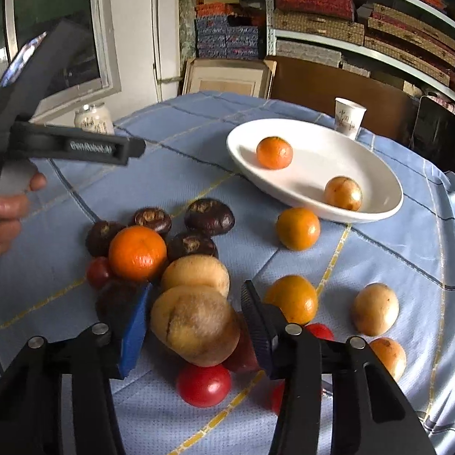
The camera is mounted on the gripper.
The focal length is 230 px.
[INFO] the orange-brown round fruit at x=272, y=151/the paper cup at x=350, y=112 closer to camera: orange-brown round fruit
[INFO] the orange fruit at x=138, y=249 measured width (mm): 44
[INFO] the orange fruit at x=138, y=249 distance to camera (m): 0.156
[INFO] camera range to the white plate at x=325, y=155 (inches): 12.4
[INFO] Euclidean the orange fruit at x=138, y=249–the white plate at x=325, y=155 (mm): 329
